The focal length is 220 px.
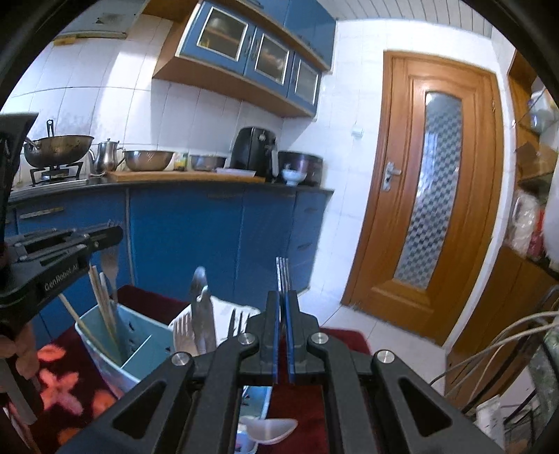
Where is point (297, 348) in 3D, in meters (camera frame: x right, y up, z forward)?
(0.007, -0.041, 0.076)

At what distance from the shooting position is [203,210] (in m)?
0.729

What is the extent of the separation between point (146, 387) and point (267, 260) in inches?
43.17

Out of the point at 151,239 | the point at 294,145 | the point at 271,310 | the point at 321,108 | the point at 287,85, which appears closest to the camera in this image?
the point at 271,310

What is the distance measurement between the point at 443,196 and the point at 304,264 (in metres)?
1.046

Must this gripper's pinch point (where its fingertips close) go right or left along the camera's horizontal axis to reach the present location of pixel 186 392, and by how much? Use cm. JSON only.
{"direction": "left", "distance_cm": 3.3}

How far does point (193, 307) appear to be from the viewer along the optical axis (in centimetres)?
15.8

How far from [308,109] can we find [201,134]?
76.2 cm

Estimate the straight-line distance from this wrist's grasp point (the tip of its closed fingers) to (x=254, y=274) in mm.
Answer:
978

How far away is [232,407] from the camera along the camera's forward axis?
4.9 centimetres

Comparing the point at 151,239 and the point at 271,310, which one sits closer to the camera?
the point at 271,310

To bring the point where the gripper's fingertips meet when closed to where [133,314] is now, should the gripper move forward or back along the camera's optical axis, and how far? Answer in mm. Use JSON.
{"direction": "forward", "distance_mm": 43}

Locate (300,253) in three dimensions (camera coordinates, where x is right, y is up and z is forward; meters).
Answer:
(0.134, -0.072, 1.411)

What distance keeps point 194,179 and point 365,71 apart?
1.427m

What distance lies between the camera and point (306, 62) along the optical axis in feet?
3.598

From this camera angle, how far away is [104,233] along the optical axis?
0.140 metres

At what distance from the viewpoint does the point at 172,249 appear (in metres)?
0.671

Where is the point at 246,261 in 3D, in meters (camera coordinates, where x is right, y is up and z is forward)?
(-0.159, -0.089, 1.011)

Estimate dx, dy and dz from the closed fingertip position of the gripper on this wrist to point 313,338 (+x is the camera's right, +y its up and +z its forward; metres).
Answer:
(0.012, -0.002, -0.050)

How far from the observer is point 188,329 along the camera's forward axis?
0.151m

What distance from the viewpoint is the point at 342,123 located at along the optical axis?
4.244 feet

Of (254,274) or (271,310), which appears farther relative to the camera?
(254,274)

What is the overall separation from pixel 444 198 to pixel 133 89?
1.815m

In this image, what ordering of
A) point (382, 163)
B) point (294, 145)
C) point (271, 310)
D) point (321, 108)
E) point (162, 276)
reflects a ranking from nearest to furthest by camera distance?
point (271, 310) → point (162, 276) → point (382, 163) → point (321, 108) → point (294, 145)

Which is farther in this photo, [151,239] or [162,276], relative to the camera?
[162,276]

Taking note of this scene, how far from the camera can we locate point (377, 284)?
52.80 inches

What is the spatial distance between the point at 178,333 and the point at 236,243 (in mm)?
782
